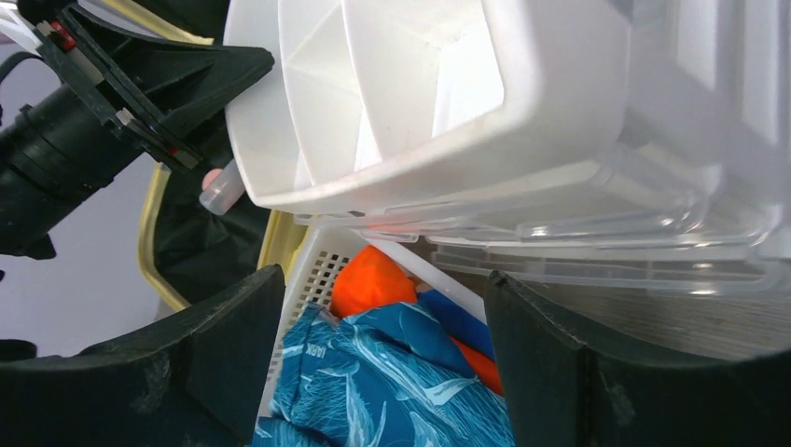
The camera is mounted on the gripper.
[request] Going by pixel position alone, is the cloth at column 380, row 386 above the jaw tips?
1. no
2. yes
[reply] 1
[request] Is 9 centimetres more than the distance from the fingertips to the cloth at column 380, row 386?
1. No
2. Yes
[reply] 1
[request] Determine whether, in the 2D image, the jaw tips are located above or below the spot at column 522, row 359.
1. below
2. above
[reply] 2
